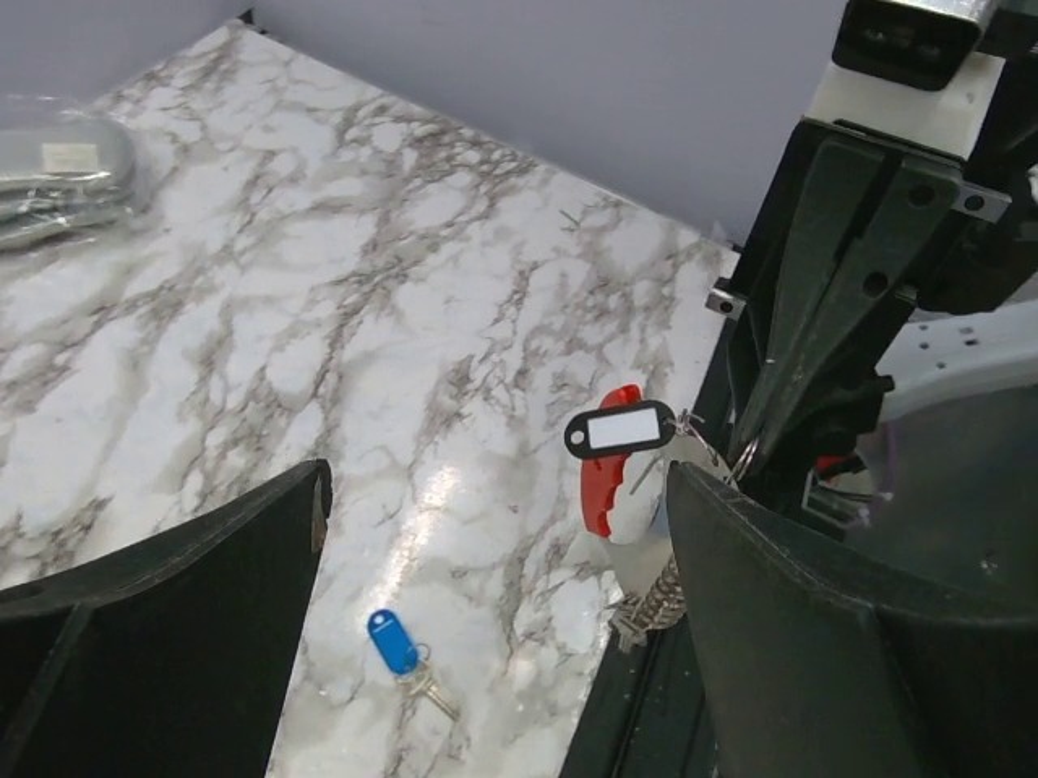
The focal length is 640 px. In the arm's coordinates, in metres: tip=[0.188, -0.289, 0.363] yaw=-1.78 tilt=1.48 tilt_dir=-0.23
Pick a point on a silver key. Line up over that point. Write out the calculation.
Silver key: at (419, 681)
Where the gripper would land: (424, 708)
Offset right in the image ~ -0.005 m
Offset up in the image ~ 0.016 m
Image right, in the arm's axes = (cos(yaw), sin(yaw)) = (cos(-1.78), sin(-1.78)) = (-0.208, -0.978)
Image up, in the arm's axes = (-sin(yaw), cos(yaw)) = (0.978, -0.208)
Move = offset right * image right + offset up * image up = -0.005 * (-0.208, -0.978) + 0.016 * (0.978, -0.208) = (0.017, 0.002) m
Goal = tip + move = (0.188, -0.289) + (0.017, 0.002) = (0.205, -0.287) m
Distance to move = sqrt(0.017**2 + 0.002**2) = 0.017 m
Lined up to begin with (within 0.02 m)? 0.017 < 0.02, so yes
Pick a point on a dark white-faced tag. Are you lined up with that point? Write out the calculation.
Dark white-faced tag: at (643, 425)
Where the gripper would land: (424, 708)
Offset right in the image ~ 0.072 m
Offset up in the image ~ 0.070 m
Image right, in the arm's axes = (cos(yaw), sin(yaw)) = (cos(-1.78), sin(-1.78)) = (-0.208, -0.978)
Image up, in the arm's axes = (-sin(yaw), cos(yaw)) = (0.978, -0.208)
Move = offset right * image right + offset up * image up = 0.072 * (-0.208, -0.978) + 0.070 * (0.978, -0.208) = (0.053, -0.085) m
Goal = tip + move = (0.188, -0.289) + (0.053, -0.085) = (0.241, -0.374) m
Distance to move = sqrt(0.053**2 + (-0.085)**2) = 0.100 m
Lined up (within 0.02 m)? 0.100 >= 0.02, so no
